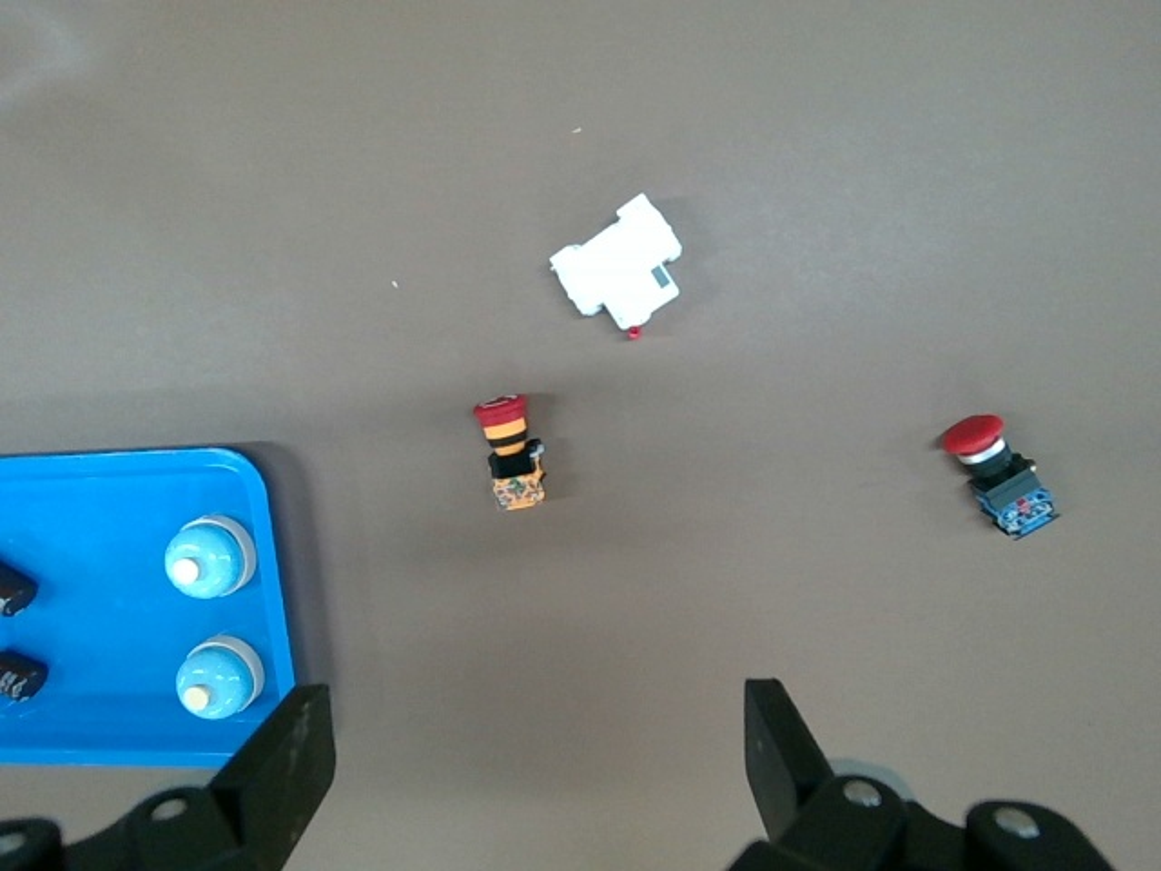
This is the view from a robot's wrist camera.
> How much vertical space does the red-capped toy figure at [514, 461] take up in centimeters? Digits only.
3.2
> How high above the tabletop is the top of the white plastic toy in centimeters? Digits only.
3.4
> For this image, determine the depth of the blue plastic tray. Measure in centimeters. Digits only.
59.1
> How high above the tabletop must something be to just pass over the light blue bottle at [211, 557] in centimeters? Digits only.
4.7
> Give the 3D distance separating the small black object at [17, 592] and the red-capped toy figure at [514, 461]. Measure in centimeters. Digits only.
44.2
